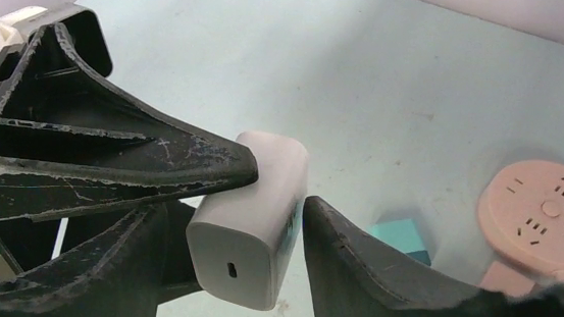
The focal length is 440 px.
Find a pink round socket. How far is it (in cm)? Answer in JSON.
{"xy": [548, 219], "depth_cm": 37.1}
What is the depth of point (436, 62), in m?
0.516
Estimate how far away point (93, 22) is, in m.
0.235
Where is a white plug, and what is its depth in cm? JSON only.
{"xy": [245, 225], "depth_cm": 12.4}
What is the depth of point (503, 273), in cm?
35.6
